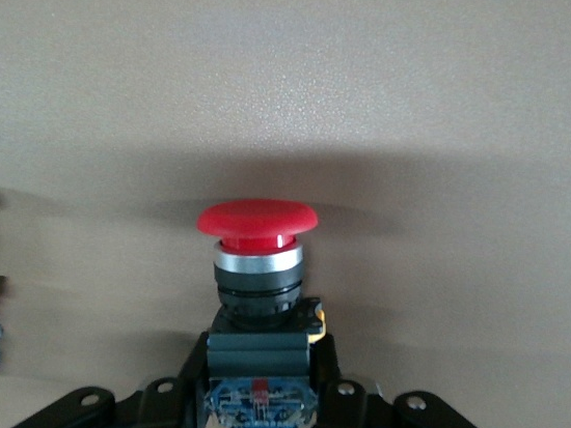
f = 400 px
| estimated depth of the surface at (453, 12) | 13.3 centimeters |
| closer: the red cap seen at (256, 220) or the surface at (16, 67) | the red cap seen at (256, 220) |
| the surface at (453, 12) distance from the red cap seen at (256, 220) | 9.7 centimeters |
| foreground pick, the surface at (12, 349) vs the surface at (240, 285) | the surface at (240, 285) |
| nearest pick (the surface at (399, 307), the surface at (220, 420)) | the surface at (220, 420) |
| measured depth of the surface at (197, 8) | 14.1 centimeters |
| true distance the surface at (16, 67) to the surface at (12, 349) | 11.4 centimeters |
| the surface at (220, 420) distance from the surface at (399, 307) | 7.5 centimeters |
